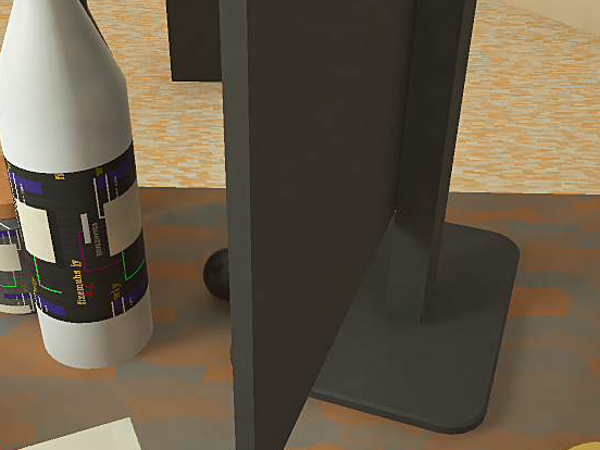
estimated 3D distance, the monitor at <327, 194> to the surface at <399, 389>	0.209m
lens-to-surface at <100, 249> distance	0.477m
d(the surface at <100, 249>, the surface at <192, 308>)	0.120m
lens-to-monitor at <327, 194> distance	0.337m
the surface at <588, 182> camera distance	2.303m
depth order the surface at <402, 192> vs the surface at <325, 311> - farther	The surface at <402, 192>
